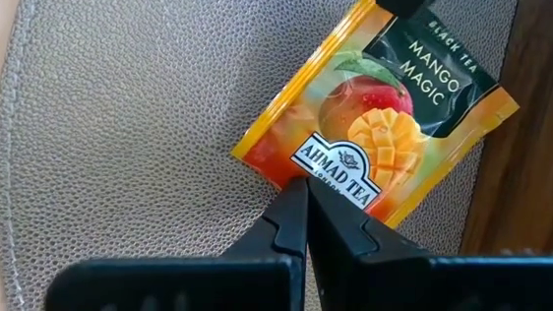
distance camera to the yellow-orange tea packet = 9.6 cm
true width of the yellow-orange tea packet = 5.8 cm
